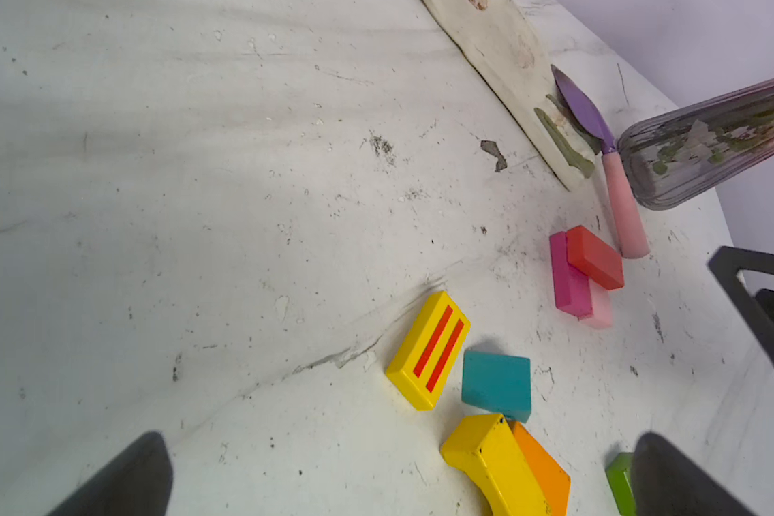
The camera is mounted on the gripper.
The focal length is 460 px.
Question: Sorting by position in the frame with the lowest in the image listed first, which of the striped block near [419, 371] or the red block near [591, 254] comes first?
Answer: the striped block

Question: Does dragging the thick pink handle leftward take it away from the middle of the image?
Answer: no

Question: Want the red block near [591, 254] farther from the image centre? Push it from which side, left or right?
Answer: left

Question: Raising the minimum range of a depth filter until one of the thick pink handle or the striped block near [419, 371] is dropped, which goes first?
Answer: the striped block

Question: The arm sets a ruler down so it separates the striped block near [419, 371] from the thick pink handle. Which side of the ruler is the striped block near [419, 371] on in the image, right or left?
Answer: left

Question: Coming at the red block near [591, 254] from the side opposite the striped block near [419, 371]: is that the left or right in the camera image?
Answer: right

